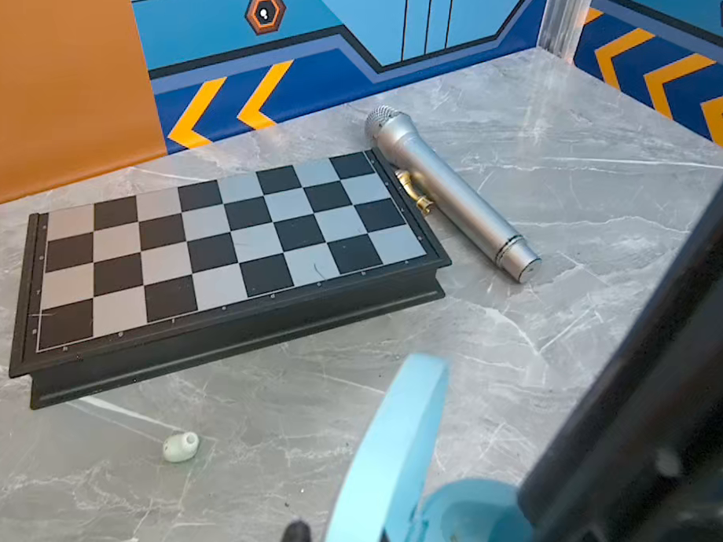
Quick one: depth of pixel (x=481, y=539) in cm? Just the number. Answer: 12.2
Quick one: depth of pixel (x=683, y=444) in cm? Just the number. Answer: 7.0
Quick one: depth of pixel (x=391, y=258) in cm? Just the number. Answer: 41.7
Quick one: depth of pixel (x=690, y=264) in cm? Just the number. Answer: 8.3
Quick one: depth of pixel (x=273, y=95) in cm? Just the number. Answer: 62.2
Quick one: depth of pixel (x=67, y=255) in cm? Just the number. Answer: 40.4
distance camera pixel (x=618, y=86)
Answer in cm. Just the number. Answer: 76.1
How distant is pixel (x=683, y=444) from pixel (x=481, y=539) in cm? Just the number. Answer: 6.5
